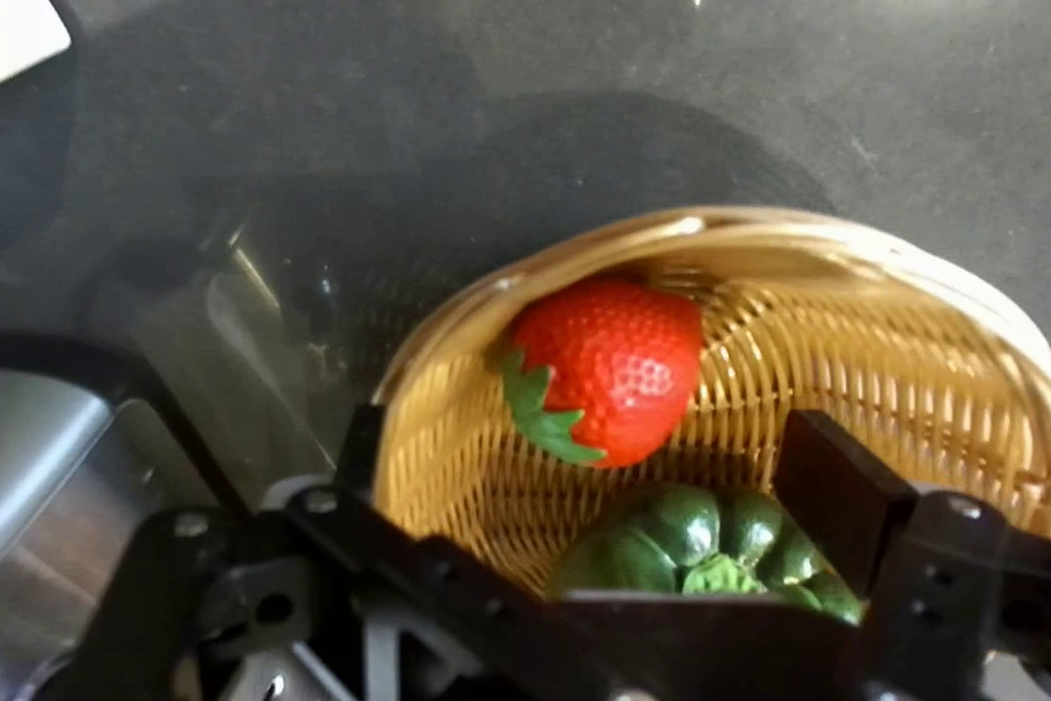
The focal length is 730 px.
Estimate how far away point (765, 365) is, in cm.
19.1
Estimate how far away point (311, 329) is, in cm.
21.8
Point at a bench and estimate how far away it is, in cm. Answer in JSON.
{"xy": [374, 100], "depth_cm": 17.7}
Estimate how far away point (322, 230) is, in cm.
19.9
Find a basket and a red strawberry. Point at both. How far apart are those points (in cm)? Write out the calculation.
Basket: at (852, 350), depth: about 17.3 cm
Red strawberry: at (621, 368), depth: about 16.2 cm
Offset in the image plane: about 5.8 cm
Depth offset = 17.3 - 16.2 = 1.1 cm
Distance = sqrt(offset in the image plane^2 + depth offset^2) = sqrt(5.8^2 + 1.1^2) = 5.9 cm
